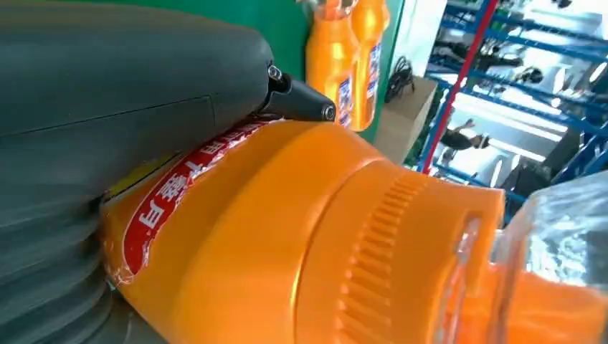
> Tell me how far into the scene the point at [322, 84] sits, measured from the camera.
42.9 cm
